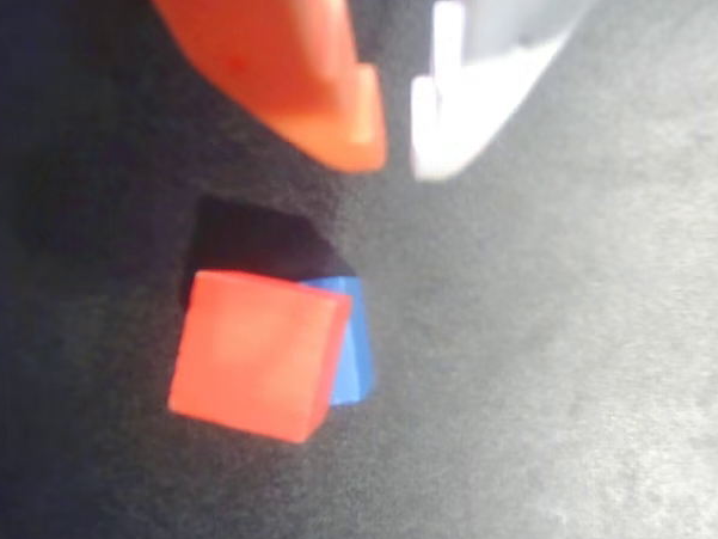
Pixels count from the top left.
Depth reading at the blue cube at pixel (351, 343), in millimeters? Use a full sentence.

In camera coordinates, the blue cube at pixel (351, 343) has a depth of 201 mm.

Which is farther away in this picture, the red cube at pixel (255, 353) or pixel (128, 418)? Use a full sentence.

Of the red cube at pixel (255, 353) and pixel (128, 418), the one with the larger depth is pixel (128, 418).

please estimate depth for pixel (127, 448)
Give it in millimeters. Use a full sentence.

The camera sees pixel (127, 448) at a depth of 232 mm.

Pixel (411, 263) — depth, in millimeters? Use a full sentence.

The depth at pixel (411, 263) is 227 mm.

